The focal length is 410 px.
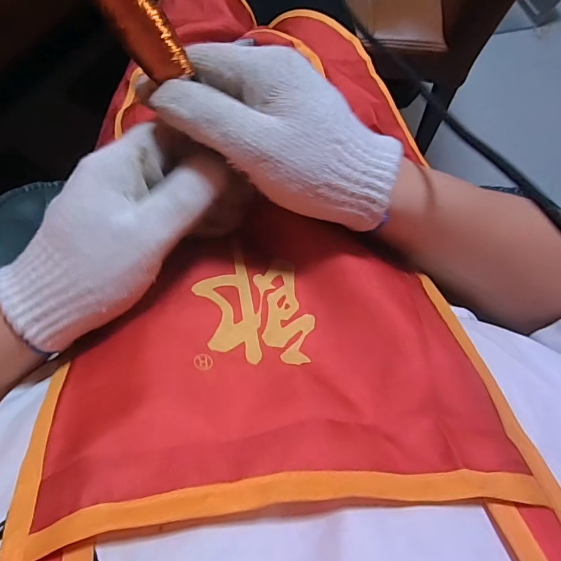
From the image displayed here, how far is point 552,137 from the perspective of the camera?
1.585 meters

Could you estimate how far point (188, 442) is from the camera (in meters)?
0.174

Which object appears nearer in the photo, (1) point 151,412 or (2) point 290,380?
(1) point 151,412

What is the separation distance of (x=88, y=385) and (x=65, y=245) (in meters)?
0.070

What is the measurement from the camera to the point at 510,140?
1.686m

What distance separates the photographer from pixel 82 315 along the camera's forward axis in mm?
203

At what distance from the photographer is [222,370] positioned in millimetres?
205

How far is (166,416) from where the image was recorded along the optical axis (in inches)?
7.17

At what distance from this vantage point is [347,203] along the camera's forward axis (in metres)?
0.217

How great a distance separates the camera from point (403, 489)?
0.550ft

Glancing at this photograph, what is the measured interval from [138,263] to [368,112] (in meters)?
0.308

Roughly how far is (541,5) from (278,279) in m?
1.717

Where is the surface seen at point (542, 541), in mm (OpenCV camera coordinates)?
(92, 92, 166)

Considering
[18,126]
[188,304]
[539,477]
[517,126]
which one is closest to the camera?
[539,477]

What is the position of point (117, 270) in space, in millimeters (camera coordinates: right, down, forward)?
(-84, -6, 201)

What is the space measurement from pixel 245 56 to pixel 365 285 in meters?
0.140

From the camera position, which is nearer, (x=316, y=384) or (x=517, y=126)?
(x=316, y=384)

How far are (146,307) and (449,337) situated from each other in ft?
0.543

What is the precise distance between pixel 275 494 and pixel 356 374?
7.4cm

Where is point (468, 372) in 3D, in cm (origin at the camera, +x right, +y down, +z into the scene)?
(8.8, 4.3, 21.1)

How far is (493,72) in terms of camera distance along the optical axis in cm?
153.4

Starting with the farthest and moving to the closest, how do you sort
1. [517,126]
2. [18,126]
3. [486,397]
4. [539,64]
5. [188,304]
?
1. [517,126]
2. [539,64]
3. [18,126]
4. [188,304]
5. [486,397]
